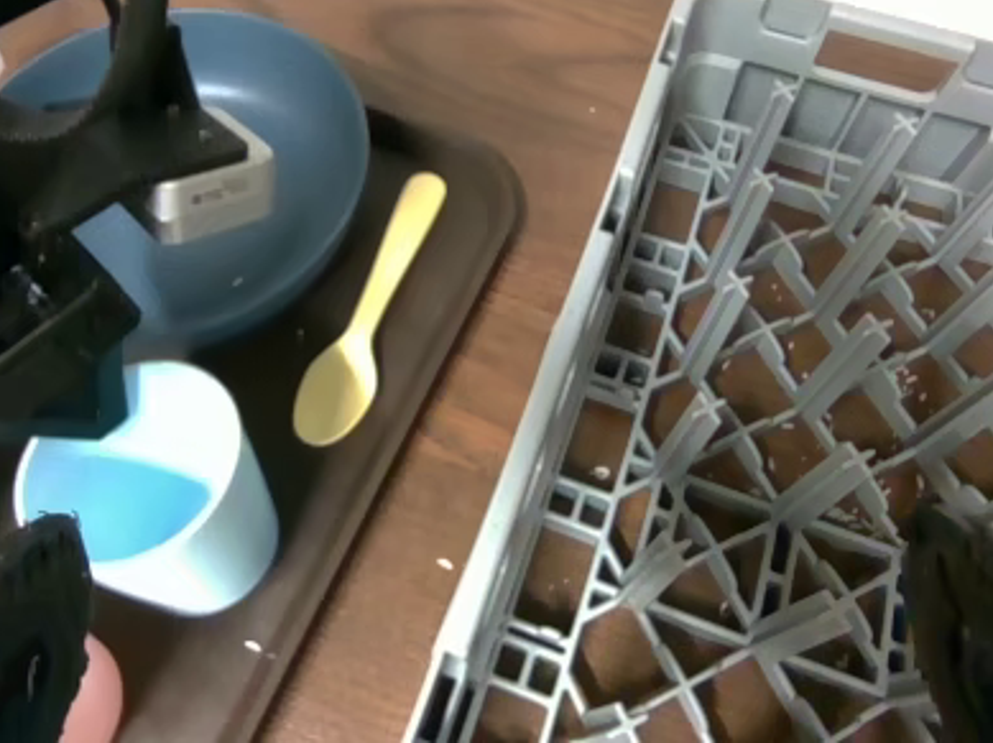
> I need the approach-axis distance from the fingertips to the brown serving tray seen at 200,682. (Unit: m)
Close to 0.157 metres.
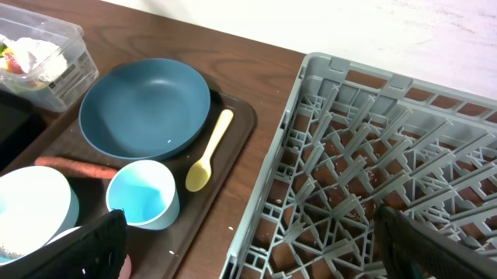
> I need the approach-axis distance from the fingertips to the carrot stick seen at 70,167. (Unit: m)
Close to 0.236 metres.
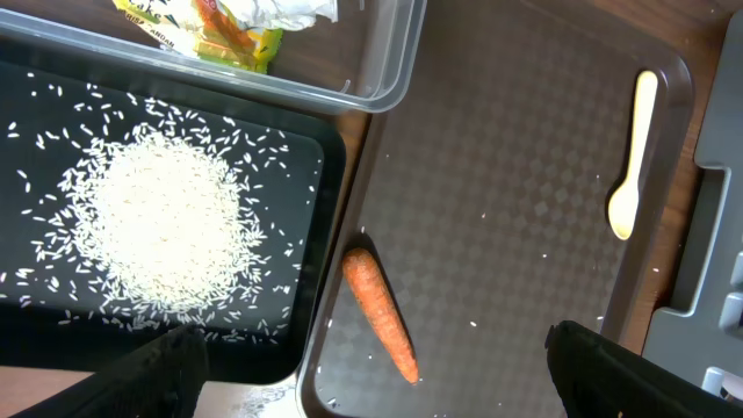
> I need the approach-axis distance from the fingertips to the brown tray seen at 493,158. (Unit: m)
Close to 0.244 metres.
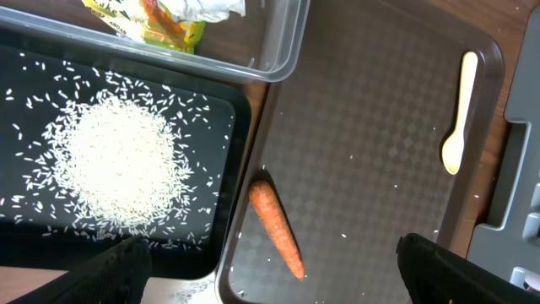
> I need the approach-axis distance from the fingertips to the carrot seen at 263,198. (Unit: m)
Close to 0.170 metres.
